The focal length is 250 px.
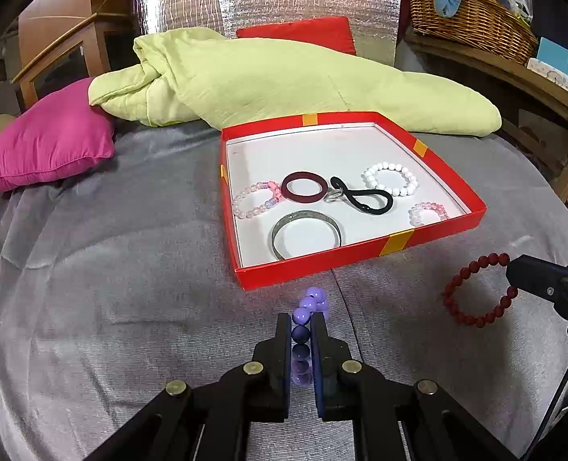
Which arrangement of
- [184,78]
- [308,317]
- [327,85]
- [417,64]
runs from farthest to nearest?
[417,64], [327,85], [184,78], [308,317]

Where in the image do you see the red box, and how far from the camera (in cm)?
(434, 234), 20.3 cm

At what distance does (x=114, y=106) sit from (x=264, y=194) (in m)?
0.352

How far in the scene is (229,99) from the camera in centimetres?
34.9

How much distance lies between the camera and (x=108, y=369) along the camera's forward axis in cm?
14.0

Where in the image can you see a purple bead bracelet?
(311, 304)

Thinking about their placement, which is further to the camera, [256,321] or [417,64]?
[417,64]

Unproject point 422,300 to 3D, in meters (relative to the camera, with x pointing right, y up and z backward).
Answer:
(0.111, -0.054, -0.170)

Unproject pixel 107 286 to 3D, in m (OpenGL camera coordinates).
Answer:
(-0.180, -0.051, -0.199)

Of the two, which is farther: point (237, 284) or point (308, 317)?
point (237, 284)

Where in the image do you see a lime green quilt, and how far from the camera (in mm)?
(297,85), 355 mm

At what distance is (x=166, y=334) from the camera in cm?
16.3

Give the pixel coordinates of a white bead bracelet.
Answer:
[390, 180]

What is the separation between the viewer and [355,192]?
25.4cm

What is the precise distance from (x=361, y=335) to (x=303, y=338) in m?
0.068

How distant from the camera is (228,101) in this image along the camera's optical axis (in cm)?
35.0

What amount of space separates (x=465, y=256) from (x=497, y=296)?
0.176ft

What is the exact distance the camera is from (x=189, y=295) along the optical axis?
0.189 m

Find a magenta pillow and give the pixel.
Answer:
(51, 137)

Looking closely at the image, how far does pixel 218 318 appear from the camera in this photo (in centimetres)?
17.3

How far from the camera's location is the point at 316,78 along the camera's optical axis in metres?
0.353

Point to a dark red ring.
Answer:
(303,188)

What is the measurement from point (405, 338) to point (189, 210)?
0.249 meters
